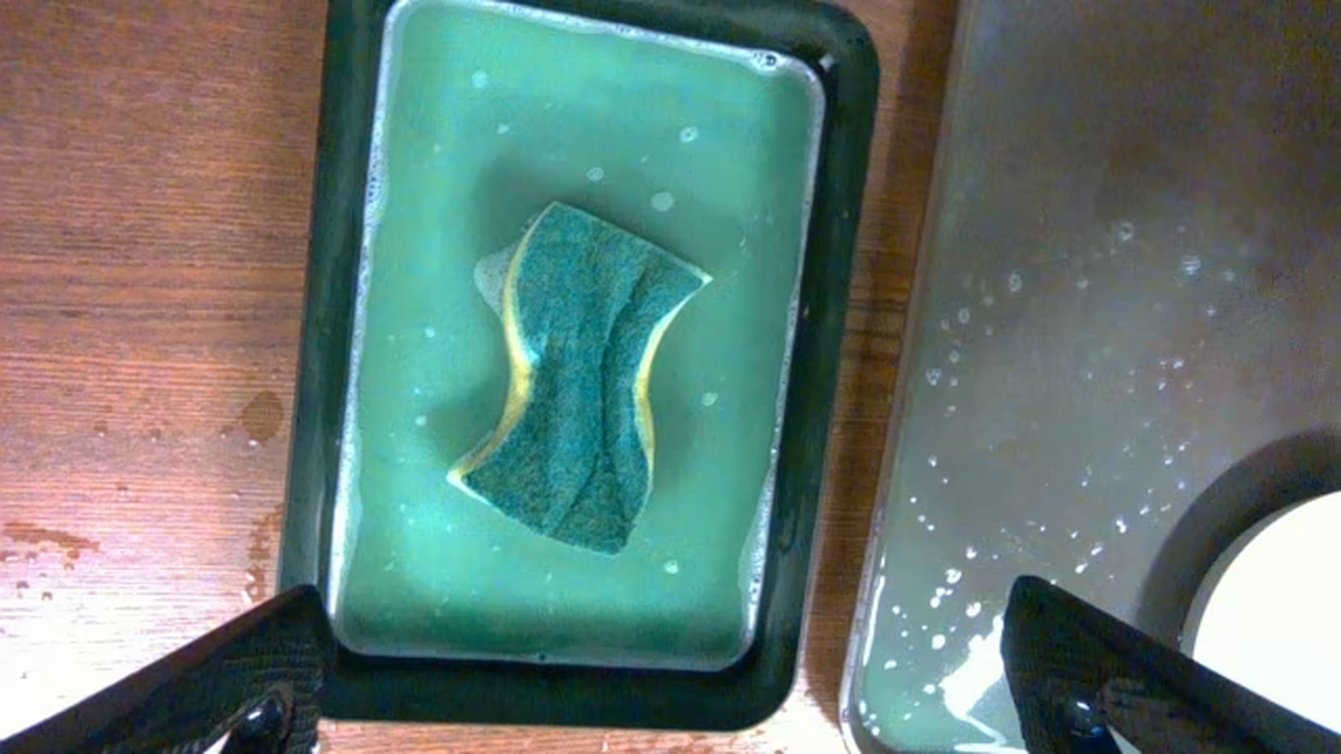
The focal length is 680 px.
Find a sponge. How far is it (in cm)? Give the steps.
Pixel: (598, 290)
Opposite edges: (535, 531), (621, 231)
Apparent size = √((621 − 535)² + (531 − 231)²) = 312 px
Real size ≈ 11.8 cm
Depth = focal length × real size / apparent size = 680 × 11.8 / 312 = 25.7 cm
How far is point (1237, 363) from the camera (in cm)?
32.9
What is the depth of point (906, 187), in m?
0.29
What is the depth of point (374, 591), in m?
0.27
